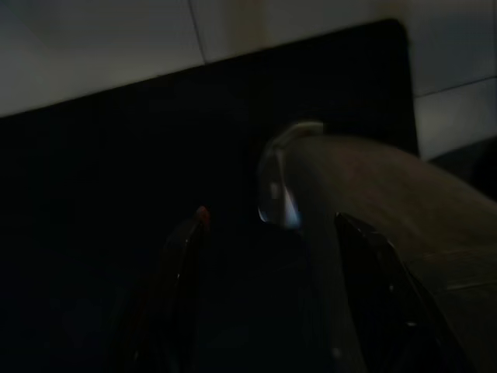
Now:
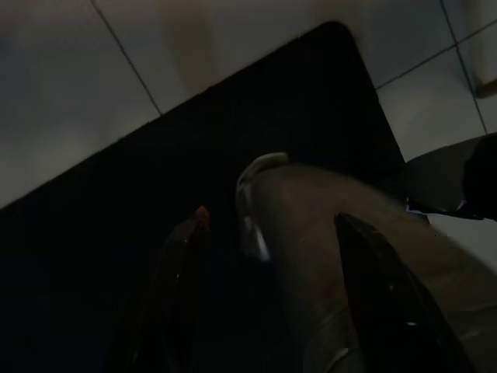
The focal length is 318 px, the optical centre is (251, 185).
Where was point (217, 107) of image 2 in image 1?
[263, 72]
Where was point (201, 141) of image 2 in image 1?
[239, 101]
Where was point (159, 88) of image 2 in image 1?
[210, 36]
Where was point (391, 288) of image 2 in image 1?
on the gripper
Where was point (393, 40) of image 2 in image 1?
[440, 54]
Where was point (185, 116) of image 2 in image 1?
[229, 72]
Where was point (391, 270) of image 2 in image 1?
on the gripper
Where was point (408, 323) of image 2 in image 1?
on the gripper
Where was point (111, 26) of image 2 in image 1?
out of view
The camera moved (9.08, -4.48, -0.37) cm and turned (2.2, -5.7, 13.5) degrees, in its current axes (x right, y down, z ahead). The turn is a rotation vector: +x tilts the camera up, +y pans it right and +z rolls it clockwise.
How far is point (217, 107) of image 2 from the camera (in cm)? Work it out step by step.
In image 1: (263, 72)
Lens distortion: small
With the camera's turn undone = (263, 72) rotated by (-2.2, 5.7, -13.5) degrees = (269, 82)
Disparity in x = 269 - 217 = 52 px
Pixels from centre = 269 - 251 = 18 px
Depth = (focal length × move right - pixels from centre × move ahead) / disparity = (318 × 9.08 - 18 × (-0.37)) / 52 = (2887.44 - (-6.66)) / 52 = 2894.1 / 52 = 55.7 cm
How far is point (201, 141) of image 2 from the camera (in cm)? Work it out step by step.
In image 1: (239, 101)
Lens distortion: small
With the camera's turn undone = (239, 101) rotated by (-2.2, 5.7, -13.5) degrees = (253, 115)
Disparity in x = 253 - 201 = 52 px
Pixels from centre = 253 - 251 = 2 px
Depth = (focal length × move right - pixels from centre × move ahead) / disparity = (318 × 9.08 - 2 × (-0.37)) / 52 = (2887.44 - (-0.74)) / 52 = 2888.18 / 52 = 55.5 cm
